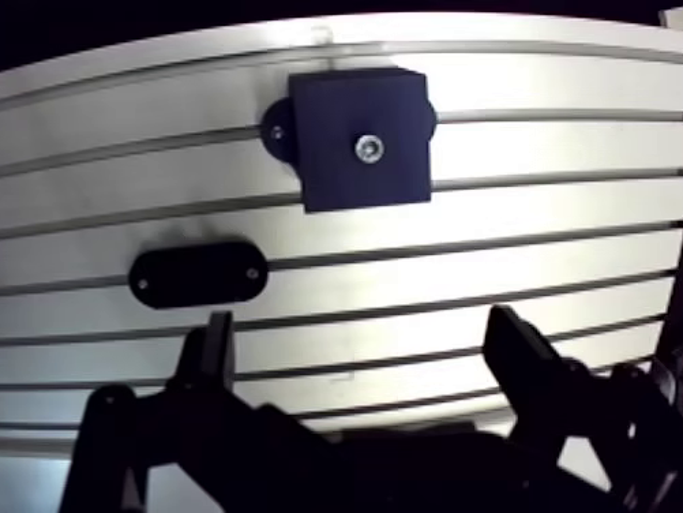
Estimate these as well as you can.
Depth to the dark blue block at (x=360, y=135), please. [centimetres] The estimated depth of the dark blue block at (x=360, y=135) from the camera is 27.6 cm.
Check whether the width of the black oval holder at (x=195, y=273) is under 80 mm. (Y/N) Y
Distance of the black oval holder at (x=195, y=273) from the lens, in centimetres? The depth of the black oval holder at (x=195, y=273) is 37.4 cm.
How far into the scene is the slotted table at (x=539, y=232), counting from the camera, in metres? From the viewpoint of this photo, the slotted table at (x=539, y=232) is 0.374 m away.
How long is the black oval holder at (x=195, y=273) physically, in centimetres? In real life, the black oval holder at (x=195, y=273) is about 10.5 cm long.
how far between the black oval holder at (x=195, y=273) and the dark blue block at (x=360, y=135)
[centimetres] Straight-line distance, the black oval holder at (x=195, y=273) to the dark blue block at (x=360, y=135): 16.1 cm.
